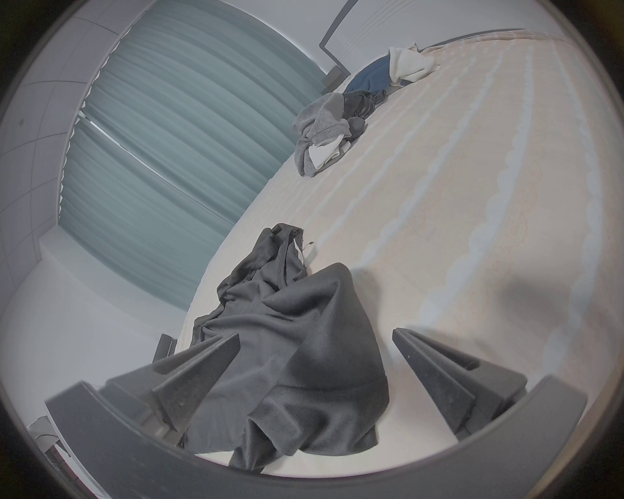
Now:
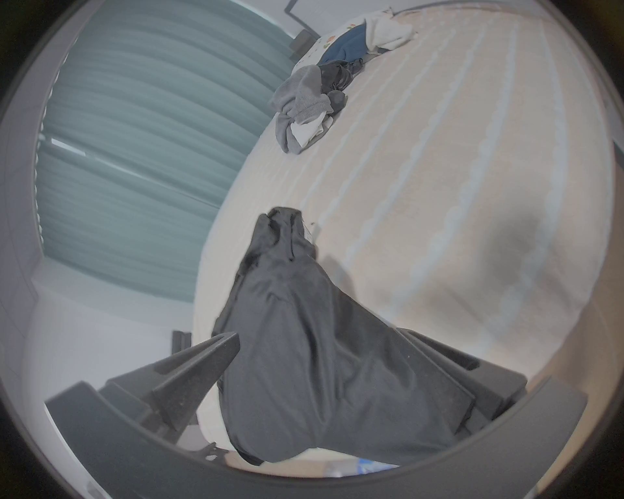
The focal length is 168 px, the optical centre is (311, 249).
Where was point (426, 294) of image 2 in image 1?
[441, 339]
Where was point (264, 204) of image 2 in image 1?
[272, 221]
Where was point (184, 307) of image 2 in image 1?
[178, 313]
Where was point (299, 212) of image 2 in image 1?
[301, 231]
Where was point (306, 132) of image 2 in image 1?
[322, 154]
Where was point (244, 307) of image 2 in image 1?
[226, 325]
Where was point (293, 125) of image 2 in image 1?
[311, 147]
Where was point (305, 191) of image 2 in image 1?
[311, 210]
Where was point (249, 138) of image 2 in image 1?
[273, 163]
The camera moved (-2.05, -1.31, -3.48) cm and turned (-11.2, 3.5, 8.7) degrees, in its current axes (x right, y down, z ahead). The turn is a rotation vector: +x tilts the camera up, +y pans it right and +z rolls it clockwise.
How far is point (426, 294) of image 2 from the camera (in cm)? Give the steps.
Match in image 1: (441, 339)
Lens distortion: too large to triangulate
Estimated depth ≈ 12.4 cm
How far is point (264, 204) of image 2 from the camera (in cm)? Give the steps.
Match in image 1: (272, 221)
Lens distortion: small
Corrected for the turn = (272, 221) rotated by (11.2, -3.5, -8.7) degrees = (252, 193)
Shift in x = 252 − 264 = -12 px
Pixels from centre = 252 − 311 = -59 px
Depth = (focal length × move right − pixels from centre × move ahead) ÷ shift = (168 × (-2.05) − (-59) × (-3.48)) ÷ (-12) = (-344.4 − 205.32) ÷ (-12) = -549.72 ÷ (-12) = 45.8 cm
